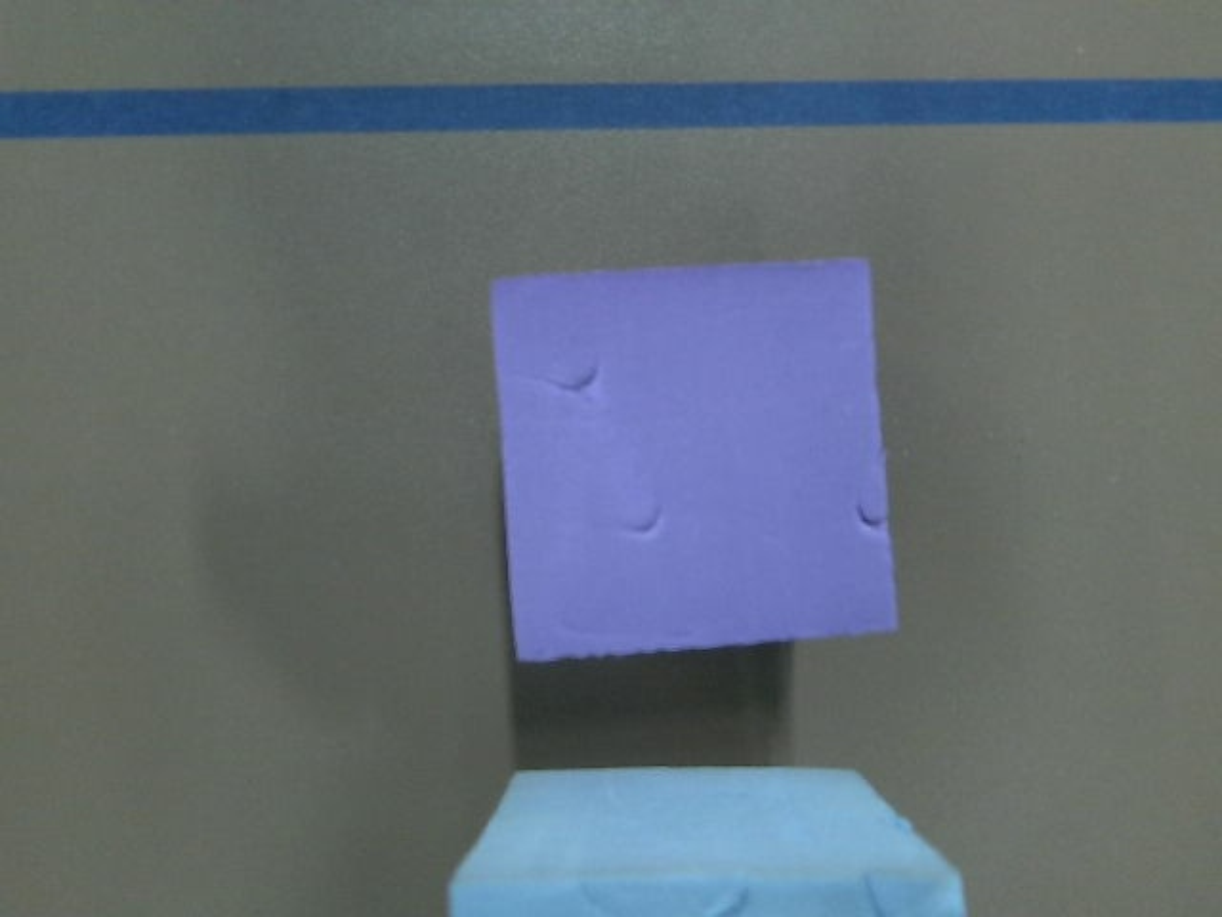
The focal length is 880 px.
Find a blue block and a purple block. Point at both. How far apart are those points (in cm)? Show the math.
Blue block: at (638, 841), depth: about 11.7 cm
Purple block: at (694, 438), depth: about 13.5 cm
Difference in the image plane: about 5.4 cm
Depth difference = 13.5 - 11.7 = 1.8 cm
Distance = sqrt(difference in the image plane^2 + depth difference^2) = sqrt(5.4^2 + 1.8^2) = 5.7 cm
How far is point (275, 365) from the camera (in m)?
0.190
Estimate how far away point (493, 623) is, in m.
0.194
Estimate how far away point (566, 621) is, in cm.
13.4
